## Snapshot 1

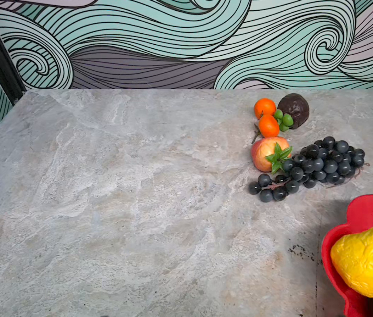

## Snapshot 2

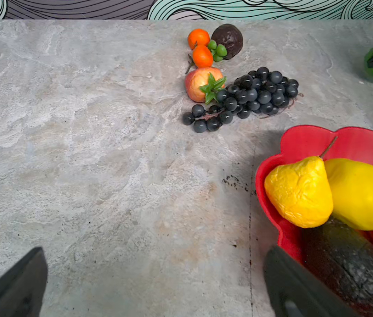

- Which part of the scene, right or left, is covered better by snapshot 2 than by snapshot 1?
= right
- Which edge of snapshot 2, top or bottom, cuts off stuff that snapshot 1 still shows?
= top
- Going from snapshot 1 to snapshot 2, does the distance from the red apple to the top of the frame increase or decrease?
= decrease
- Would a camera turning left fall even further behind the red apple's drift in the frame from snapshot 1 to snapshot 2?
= no
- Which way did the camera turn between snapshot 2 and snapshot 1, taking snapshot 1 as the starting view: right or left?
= right
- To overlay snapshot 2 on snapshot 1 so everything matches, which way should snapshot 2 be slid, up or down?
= down
